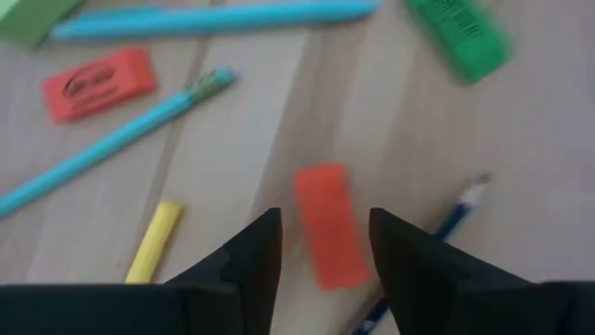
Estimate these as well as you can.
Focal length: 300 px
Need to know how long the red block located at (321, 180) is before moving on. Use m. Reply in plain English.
The longest visible dimension of the red block located at (321, 180) is 0.050 m.

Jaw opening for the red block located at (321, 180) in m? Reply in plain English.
In reality, the red block located at (321, 180) is 0.021 m wide.

